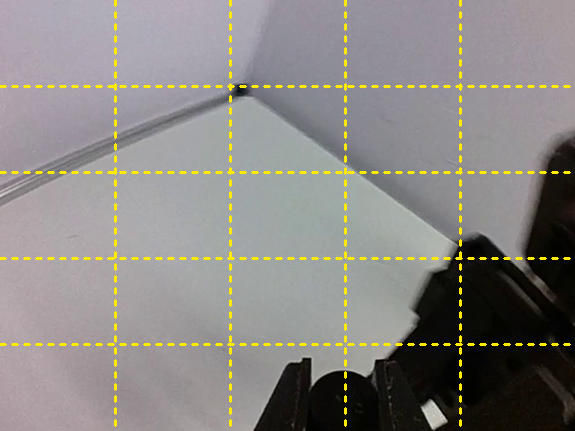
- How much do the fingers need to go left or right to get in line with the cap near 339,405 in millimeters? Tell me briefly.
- 2 mm to the left, roughly.
